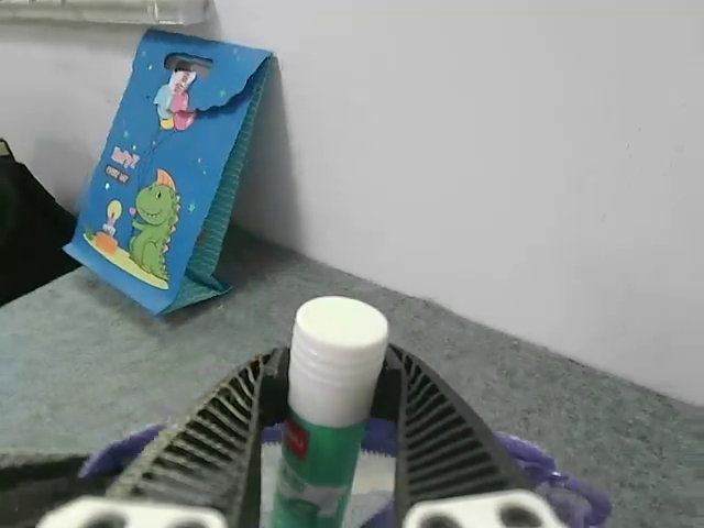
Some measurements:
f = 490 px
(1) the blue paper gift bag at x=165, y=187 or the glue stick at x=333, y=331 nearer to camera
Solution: the glue stick
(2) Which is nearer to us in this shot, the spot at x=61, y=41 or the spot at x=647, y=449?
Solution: the spot at x=647, y=449
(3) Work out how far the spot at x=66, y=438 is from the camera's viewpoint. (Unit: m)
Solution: 0.378 m
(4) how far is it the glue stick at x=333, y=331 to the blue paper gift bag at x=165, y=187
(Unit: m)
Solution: 0.437 m
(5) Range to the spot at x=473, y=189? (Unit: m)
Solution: 0.402 m
